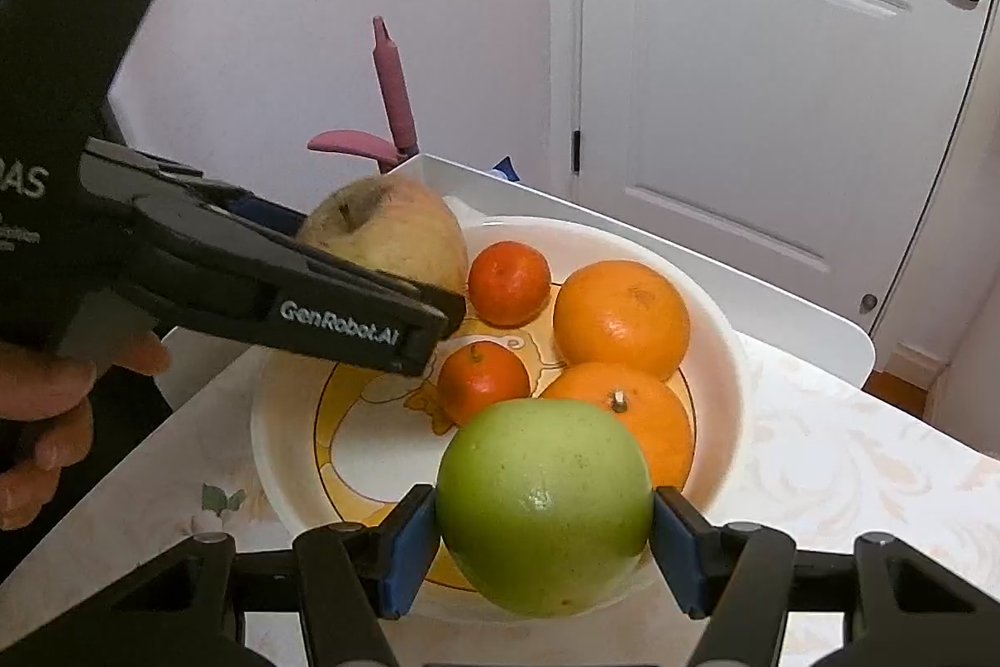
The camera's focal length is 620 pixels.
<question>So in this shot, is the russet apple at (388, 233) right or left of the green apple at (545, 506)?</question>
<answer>Left</answer>
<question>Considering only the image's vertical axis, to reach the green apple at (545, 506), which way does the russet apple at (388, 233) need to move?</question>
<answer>Down</answer>
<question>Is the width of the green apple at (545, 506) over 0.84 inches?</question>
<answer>Yep</answer>
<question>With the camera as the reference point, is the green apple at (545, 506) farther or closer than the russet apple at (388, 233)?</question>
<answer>Closer</answer>
